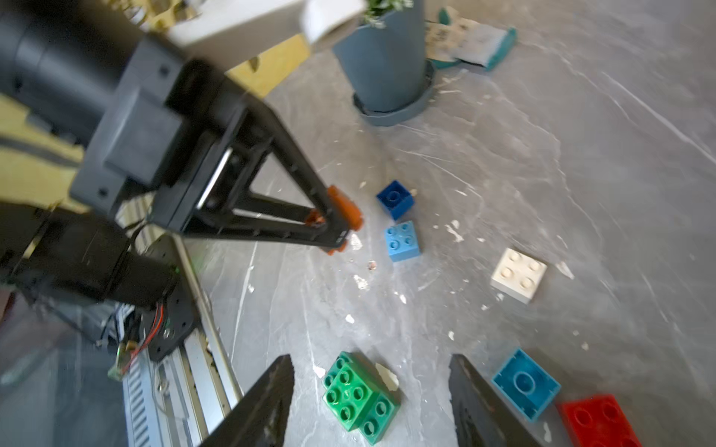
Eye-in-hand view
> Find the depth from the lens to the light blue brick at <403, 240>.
It's about 10.1 inches away.
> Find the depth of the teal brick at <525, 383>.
It's about 7.0 inches away.
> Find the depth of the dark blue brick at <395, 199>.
It's about 11.1 inches away.
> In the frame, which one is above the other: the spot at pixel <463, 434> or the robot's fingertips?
The robot's fingertips appear above the spot at pixel <463, 434> in the frame.
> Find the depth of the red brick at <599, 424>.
It's about 6.2 inches away.
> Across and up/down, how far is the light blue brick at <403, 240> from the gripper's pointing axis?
Move 1.4 inches right and 1.6 inches down.
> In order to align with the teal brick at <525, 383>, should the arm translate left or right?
Right, I think.
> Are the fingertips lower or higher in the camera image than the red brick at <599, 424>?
In the camera image, the fingertips appear higher than the red brick at <599, 424>.
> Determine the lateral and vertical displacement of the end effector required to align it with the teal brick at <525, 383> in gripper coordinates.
Move 4.4 inches right and 3.4 inches down.
